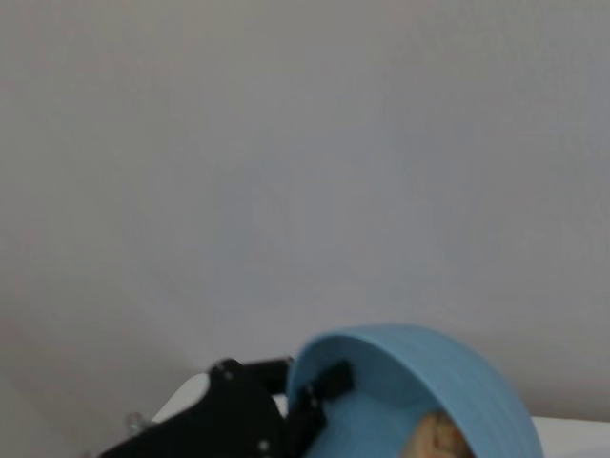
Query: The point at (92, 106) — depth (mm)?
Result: It's 562 millimeters away.
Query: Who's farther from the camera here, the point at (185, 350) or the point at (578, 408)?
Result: The more distant is the point at (185, 350).
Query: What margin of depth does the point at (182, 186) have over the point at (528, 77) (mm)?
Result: It's 227 millimeters deeper.
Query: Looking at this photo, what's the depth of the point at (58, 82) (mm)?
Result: The depth is 554 millimeters.
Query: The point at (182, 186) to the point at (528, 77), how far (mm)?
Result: Best guess: 352 millimeters.
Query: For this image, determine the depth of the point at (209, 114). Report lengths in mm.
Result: Roughly 507 millimeters from the viewpoint.
